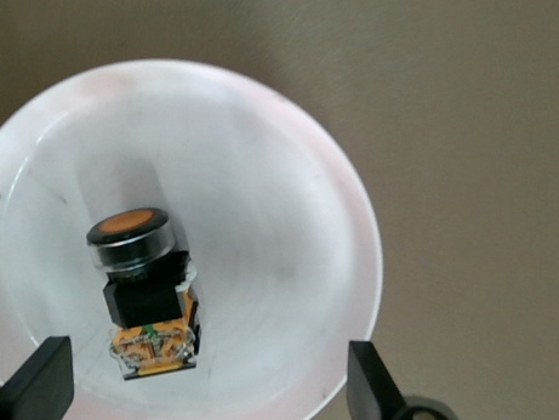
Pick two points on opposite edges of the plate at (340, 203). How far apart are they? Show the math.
Real size ≈ 18.5 cm
Edge pixels: (6, 123), (331, 399)
Size in pixels = √((331 − 6)² + (399 − 123)²) = 426 px
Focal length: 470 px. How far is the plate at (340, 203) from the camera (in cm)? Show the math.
Distance = focal length × real size / size in pixels = 470 × 18.5 / 426 = 20.4 cm
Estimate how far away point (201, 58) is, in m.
0.203
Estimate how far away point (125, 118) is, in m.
0.203
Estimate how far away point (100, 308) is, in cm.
22.4
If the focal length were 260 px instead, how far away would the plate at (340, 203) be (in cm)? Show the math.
Distance = focal length × real size / size in pixels = 260 × 18.5 / 426 = 11.3 cm
